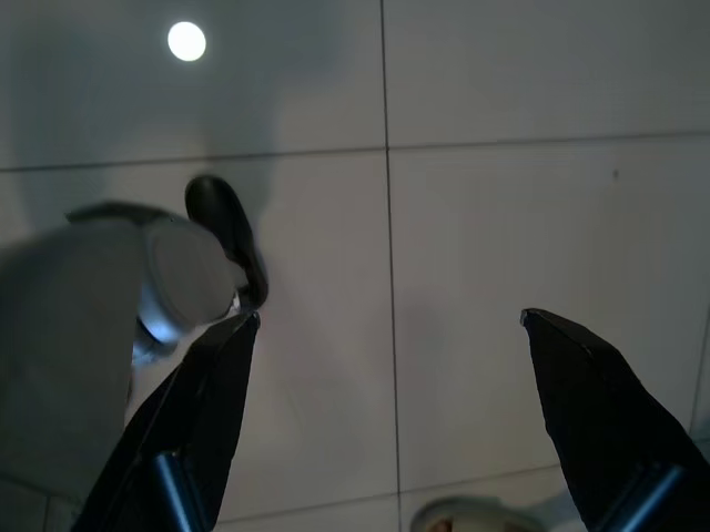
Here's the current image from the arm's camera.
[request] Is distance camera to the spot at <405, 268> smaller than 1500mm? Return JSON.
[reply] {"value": true}
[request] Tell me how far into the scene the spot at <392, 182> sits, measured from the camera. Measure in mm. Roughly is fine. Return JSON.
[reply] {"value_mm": 659}
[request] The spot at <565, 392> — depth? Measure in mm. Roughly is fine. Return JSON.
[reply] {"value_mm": 91}
